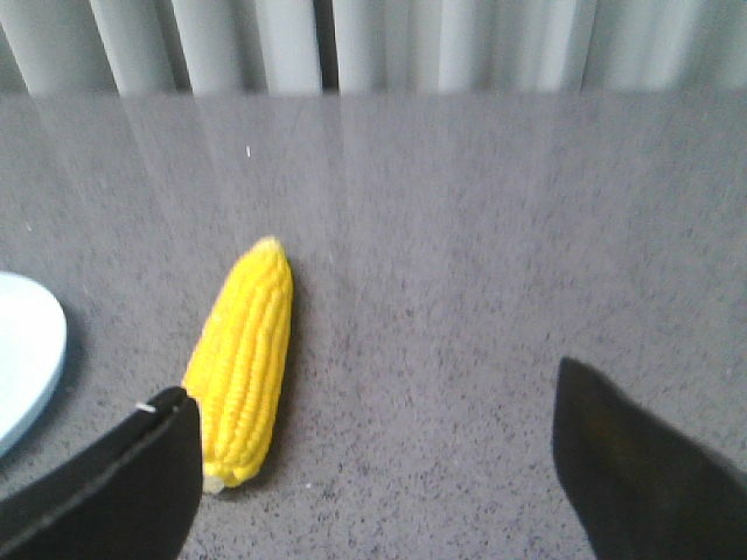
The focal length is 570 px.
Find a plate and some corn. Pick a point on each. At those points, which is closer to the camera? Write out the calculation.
Plate: at (32, 317), depth ≈ 37.4 cm
Corn: at (237, 364), depth ≈ 29.8 cm
Depths: 29.8 < 37.4
Answer: corn
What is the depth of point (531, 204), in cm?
47.2
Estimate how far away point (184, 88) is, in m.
0.701
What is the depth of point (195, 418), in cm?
11.2
